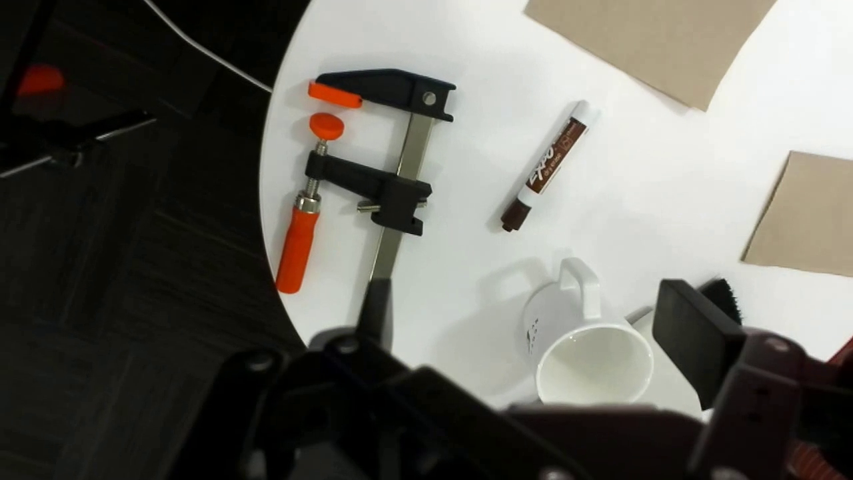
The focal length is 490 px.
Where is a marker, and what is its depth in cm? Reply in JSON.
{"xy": [584, 114], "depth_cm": 37.9}
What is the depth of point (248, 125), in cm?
104.8
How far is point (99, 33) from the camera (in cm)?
95.3
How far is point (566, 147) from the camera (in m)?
0.38
